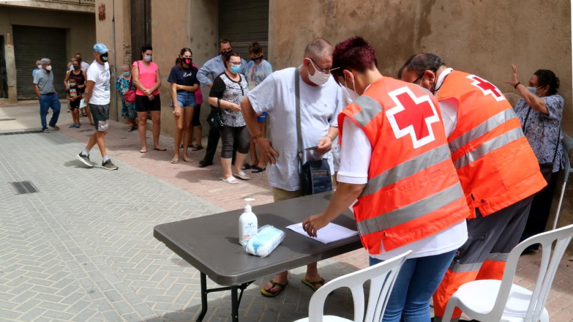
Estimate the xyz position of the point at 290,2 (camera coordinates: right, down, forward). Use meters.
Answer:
(0.06, -2.61, 8.15)

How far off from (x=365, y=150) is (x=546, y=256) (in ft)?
3.47

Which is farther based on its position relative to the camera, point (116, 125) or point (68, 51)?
point (68, 51)

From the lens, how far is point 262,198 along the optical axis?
22.0 ft

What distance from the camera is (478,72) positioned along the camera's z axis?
5.52 metres

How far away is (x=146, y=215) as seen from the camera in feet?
19.4

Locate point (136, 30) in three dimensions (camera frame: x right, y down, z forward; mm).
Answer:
(-4046, -3512, 13352)

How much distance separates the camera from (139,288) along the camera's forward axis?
13.2 ft

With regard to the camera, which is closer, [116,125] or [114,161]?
[114,161]

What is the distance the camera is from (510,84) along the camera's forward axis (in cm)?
500

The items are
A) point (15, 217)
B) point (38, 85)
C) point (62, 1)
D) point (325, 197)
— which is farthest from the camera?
point (62, 1)

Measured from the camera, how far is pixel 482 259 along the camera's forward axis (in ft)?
9.75

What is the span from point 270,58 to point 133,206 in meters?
3.71

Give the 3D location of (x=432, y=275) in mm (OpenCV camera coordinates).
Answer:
(707, 556, 2402)

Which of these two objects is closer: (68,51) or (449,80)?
(449,80)

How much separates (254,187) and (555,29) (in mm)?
4317

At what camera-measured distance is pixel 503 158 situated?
2.85 m

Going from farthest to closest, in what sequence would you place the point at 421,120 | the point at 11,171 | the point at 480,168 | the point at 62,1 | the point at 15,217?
the point at 62,1 → the point at 11,171 → the point at 15,217 → the point at 480,168 → the point at 421,120

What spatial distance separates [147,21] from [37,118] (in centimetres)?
568

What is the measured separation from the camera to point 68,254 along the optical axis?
15.4ft

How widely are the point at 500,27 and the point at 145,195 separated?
4.86 meters

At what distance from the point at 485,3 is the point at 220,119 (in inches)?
153

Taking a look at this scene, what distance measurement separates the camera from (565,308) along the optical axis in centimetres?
374
